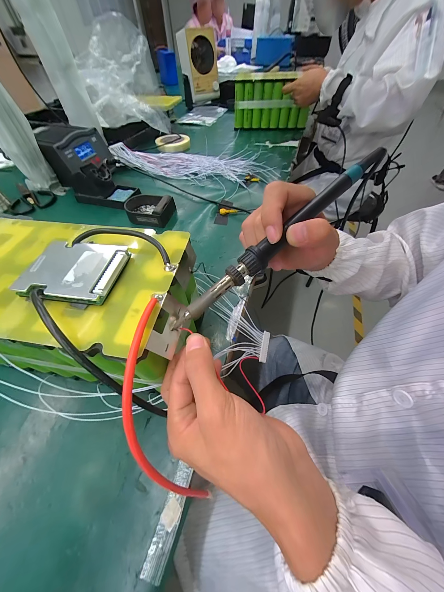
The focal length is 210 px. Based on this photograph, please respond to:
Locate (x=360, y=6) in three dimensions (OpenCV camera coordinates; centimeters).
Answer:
(42.6, -89.3, 64.6)

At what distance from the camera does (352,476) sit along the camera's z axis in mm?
239

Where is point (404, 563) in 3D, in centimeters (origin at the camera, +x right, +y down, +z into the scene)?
(10.1, 14.8, 11.5)

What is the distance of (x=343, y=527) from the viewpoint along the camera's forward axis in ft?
0.398

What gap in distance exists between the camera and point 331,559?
0.110 m

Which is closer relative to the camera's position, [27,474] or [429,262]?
[27,474]

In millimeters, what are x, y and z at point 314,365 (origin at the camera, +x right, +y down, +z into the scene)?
(193, 144, 437)

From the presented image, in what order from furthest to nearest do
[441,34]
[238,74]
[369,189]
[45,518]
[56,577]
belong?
[238,74] > [369,189] > [441,34] > [45,518] > [56,577]

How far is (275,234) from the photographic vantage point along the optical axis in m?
0.167

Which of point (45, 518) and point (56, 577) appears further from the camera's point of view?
point (45, 518)

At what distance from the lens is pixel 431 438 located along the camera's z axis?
208 mm

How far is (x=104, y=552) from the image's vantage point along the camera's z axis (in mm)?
187

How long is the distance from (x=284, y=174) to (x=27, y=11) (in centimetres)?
67.8

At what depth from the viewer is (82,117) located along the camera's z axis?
0.626 metres

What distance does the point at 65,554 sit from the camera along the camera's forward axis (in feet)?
0.617

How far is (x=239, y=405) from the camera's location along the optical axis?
0.134m

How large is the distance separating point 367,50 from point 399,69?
0.180 metres

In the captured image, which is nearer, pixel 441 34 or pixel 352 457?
pixel 352 457

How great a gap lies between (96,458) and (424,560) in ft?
0.890

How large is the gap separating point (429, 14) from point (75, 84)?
0.880 meters

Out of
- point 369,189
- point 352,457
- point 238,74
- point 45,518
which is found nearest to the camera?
point 45,518

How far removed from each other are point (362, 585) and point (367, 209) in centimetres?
115.3

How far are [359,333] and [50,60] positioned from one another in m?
1.457
